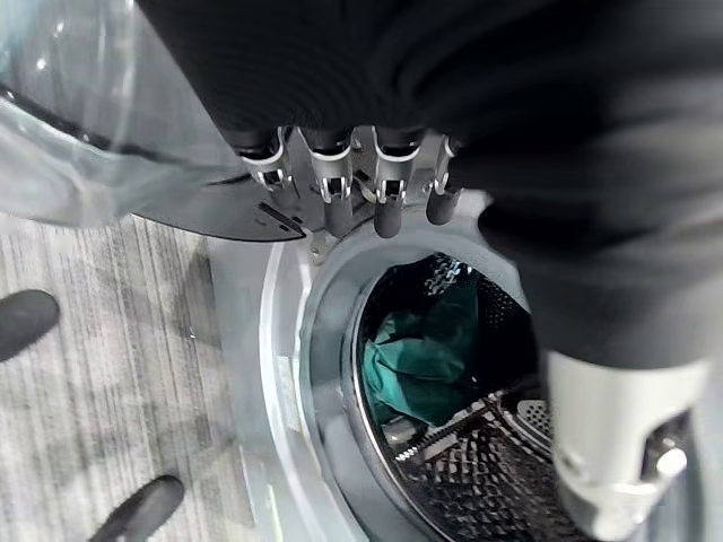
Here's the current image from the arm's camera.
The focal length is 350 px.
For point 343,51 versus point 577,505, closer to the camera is point 343,51.
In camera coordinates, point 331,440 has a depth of 42.7 cm.
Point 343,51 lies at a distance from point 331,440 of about 43.0 cm.
